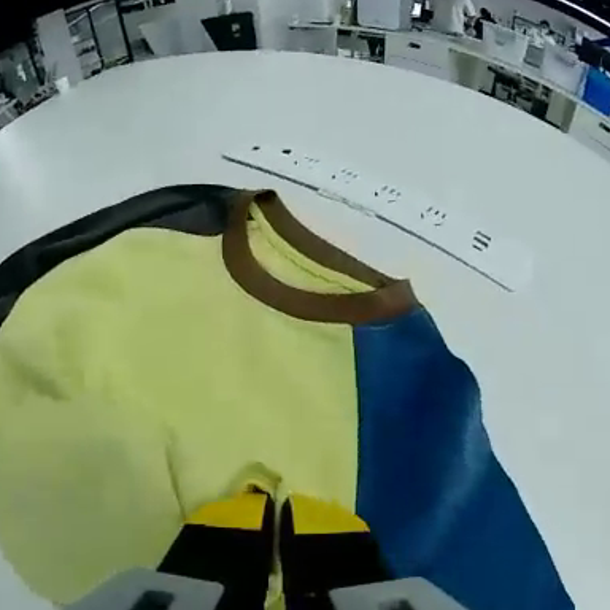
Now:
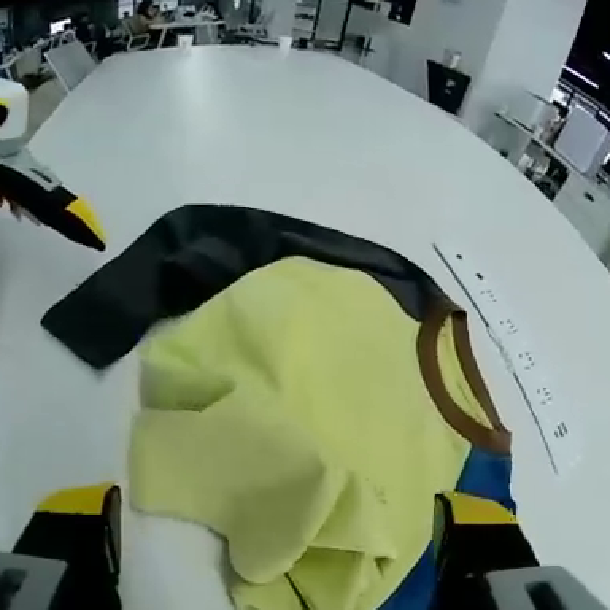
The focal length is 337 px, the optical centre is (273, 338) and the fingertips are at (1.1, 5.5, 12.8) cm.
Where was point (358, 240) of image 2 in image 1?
[128, 201]
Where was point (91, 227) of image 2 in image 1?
out of view
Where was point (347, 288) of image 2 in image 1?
[122, 255]
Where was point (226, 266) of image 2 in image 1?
[2, 316]
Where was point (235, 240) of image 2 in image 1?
[15, 286]
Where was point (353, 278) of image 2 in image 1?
[124, 242]
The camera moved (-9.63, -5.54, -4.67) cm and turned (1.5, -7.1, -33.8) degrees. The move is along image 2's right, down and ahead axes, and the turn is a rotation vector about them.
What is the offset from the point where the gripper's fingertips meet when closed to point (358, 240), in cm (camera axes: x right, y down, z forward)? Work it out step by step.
Match in image 1: (128, 201)
Lens distortion: too large to triangulate
Depth by eye ≈ 31.0 cm
Right of the camera ≈ 8.2 cm
Down from the camera ≈ -9.5 cm
From the fingertips = (right, down, depth) - fingertips = (8.2, -9.5, 31.0) - (1.1, 5.5, 12.8) = (7.1, -15.0, 18.2) cm
Would closing now pinch that exact spot? no
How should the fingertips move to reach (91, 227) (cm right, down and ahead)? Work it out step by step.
Match in image 1: out of view, so can't triangulate
Depth by eye ≈ 23.1 cm
Right of the camera ≈ -14.6 cm
Down from the camera ≈ -8.8 cm
From the fingertips = (right, down, depth) - fingertips = (-14.6, -8.8, 23.1) - (1.1, 5.5, 12.8) = (-15.7, -14.3, 10.3) cm
Would closing now pinch that exact spot? no
